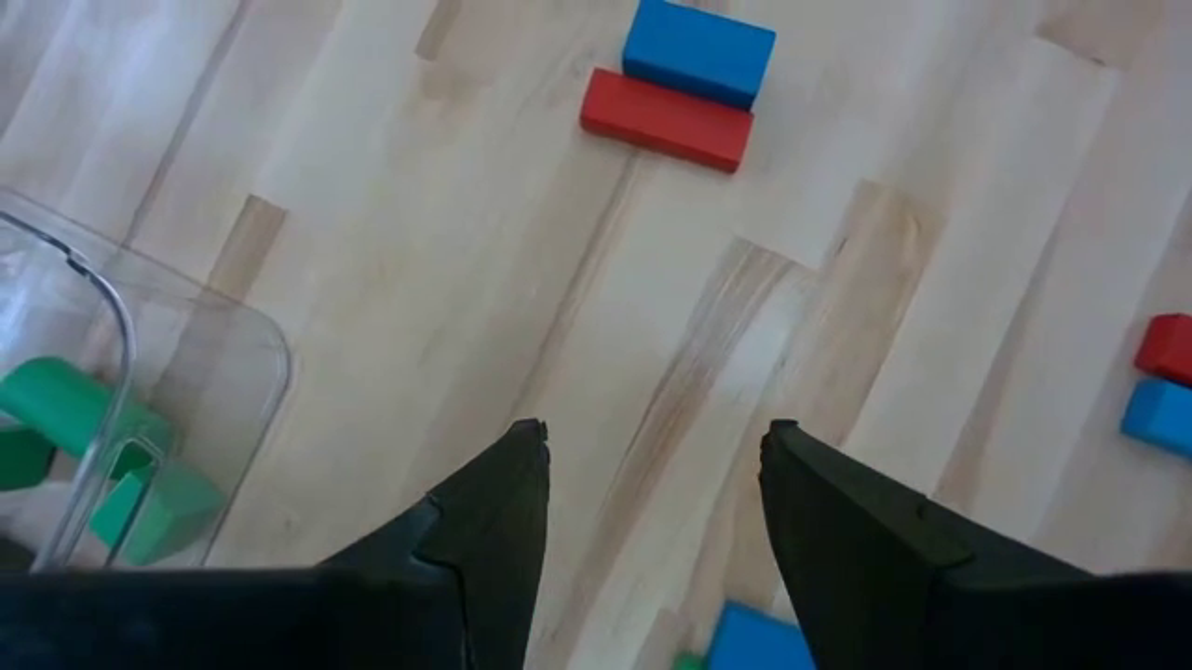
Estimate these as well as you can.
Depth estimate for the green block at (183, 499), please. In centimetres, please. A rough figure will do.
Depth: 27 centimeters.
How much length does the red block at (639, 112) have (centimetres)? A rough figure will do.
7 centimeters end to end.
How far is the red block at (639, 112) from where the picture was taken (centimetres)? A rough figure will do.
About 27 centimeters from the camera.
